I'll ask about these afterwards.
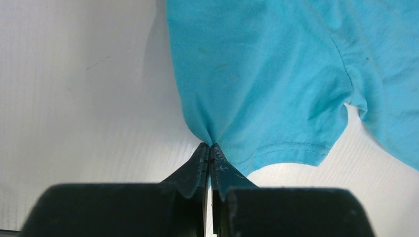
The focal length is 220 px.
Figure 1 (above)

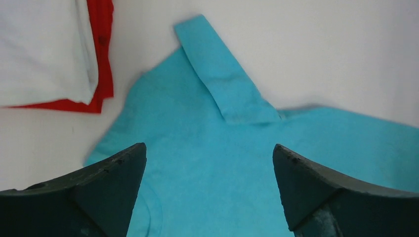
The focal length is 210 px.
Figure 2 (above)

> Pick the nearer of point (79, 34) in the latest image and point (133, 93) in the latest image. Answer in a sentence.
Pretty sure it's point (79, 34) in the latest image.
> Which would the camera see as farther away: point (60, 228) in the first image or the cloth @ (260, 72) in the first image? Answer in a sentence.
The cloth @ (260, 72) in the first image is the farther one.
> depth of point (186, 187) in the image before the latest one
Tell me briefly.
Depth: 7.6 centimetres.
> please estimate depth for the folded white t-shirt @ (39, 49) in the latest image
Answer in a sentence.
It's about 21.2 centimetres away.
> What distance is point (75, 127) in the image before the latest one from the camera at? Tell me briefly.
Estimated at 17.1 centimetres.
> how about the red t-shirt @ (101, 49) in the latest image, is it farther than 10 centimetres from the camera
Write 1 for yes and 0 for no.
1
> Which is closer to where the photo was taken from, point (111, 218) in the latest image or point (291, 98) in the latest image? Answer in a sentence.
It looks like point (111, 218) in the latest image is nearer.
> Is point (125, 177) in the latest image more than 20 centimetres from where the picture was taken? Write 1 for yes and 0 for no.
0
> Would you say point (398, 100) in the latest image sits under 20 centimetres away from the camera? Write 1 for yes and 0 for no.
0
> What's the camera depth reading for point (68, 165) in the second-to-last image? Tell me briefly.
Approximately 17.9 centimetres.
